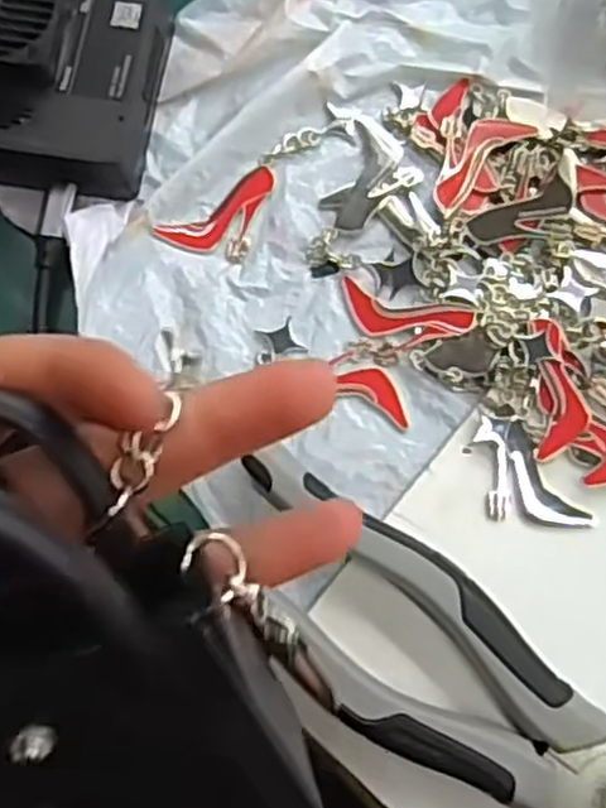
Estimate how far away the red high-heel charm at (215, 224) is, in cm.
31.2
